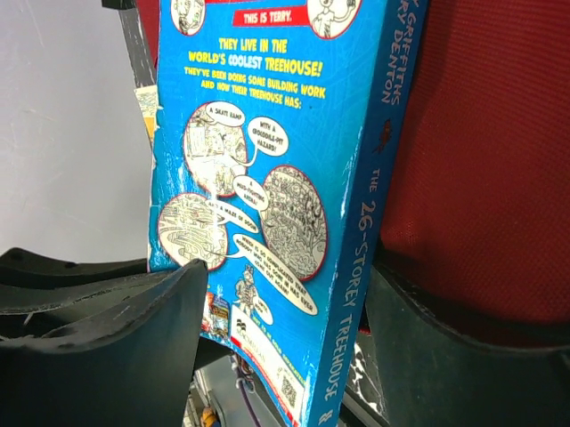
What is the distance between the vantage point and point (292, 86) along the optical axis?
0.120m

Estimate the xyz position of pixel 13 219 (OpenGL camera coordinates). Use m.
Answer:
(-0.436, -0.003, -0.547)

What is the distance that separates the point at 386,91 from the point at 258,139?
5.9 cm

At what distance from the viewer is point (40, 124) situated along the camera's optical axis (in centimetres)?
53.3

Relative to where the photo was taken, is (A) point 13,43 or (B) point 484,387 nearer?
(B) point 484,387

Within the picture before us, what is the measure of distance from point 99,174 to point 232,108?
1.758ft

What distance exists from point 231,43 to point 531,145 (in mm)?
113

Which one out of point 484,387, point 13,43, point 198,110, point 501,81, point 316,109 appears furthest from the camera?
point 13,43

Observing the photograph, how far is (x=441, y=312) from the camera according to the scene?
0.283 feet

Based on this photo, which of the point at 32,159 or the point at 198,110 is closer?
the point at 198,110

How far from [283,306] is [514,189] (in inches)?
3.91

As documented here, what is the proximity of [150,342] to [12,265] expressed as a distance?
0.189 meters

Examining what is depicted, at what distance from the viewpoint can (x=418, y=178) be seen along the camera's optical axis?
0.113 meters

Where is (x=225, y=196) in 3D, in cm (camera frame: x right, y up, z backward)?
(-3.1, 1.0, -17.0)

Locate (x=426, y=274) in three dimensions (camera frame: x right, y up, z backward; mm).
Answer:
(47, -20, -119)

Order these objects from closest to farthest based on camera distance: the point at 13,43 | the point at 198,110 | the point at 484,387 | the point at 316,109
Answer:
the point at 484,387 < the point at 316,109 < the point at 198,110 < the point at 13,43

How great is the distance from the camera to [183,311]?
4.40 inches

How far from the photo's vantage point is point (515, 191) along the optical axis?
0.087m

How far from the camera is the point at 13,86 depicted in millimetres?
506

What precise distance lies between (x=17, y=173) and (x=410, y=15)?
63.4 centimetres

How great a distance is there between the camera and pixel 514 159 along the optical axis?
0.086 m

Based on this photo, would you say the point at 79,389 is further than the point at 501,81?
No

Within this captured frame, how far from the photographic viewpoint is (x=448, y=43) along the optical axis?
92 mm
